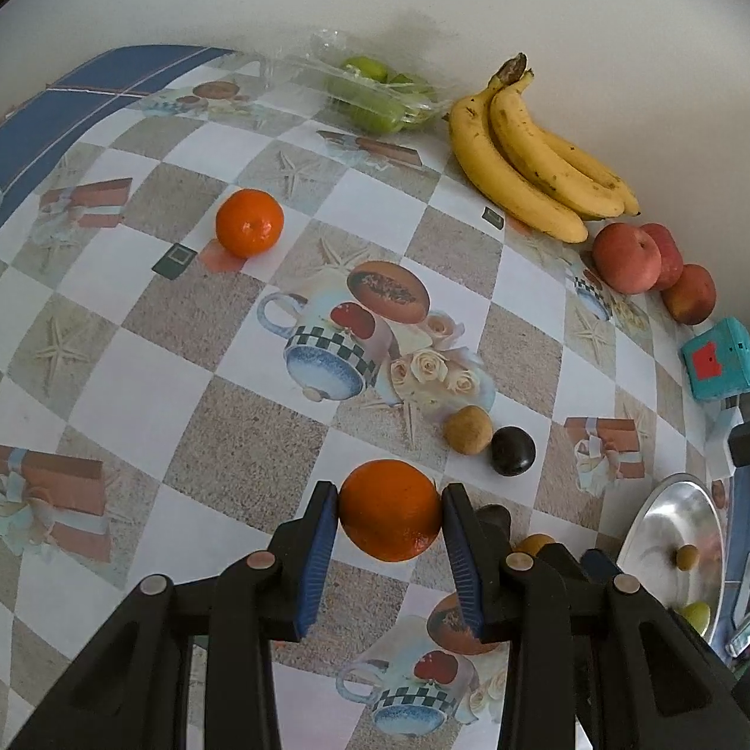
Test: the orange at <390, 507> width greater than 0.057 metres? Answer yes or no. Answer: No.
With the gripper opened to 0.01 metres, will the brown fruit at <469, 432> fit between the fingers? Answer yes or no. Answer: No.
How distant is the steel bowl at <677, 515> from the brown fruit at <469, 432> (m)? Answer: 0.252 metres.
Need depth of the brown fruit at <469, 432> from the camera. (Unit: m) Answer: 0.188 metres.
i need the depth for the orange at <390, 507>
(Unit: m) Answer: 0.109 metres.
